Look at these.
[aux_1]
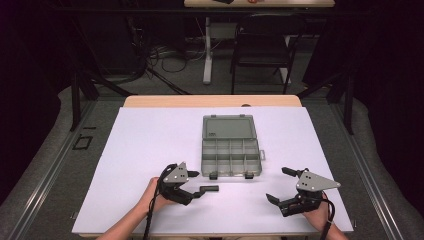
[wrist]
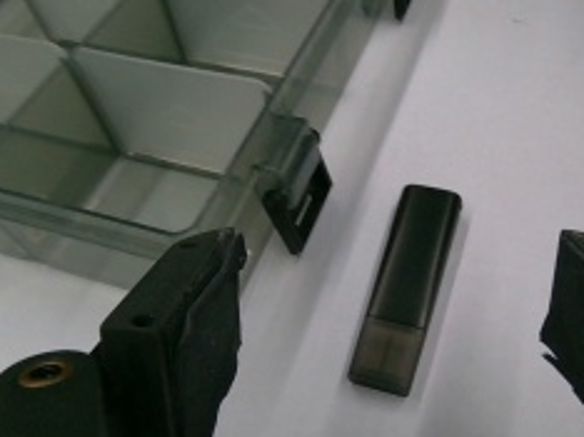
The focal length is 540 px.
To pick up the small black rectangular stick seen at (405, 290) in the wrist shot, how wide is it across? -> 1.7 cm.
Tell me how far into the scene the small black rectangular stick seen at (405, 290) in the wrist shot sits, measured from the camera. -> 14.4 cm.
